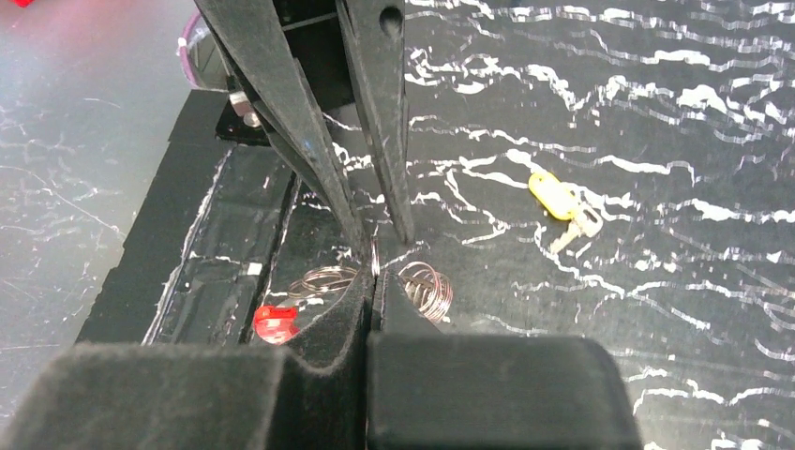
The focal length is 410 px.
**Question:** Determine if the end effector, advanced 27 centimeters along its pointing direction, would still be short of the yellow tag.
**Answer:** No

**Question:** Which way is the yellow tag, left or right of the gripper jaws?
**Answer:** right

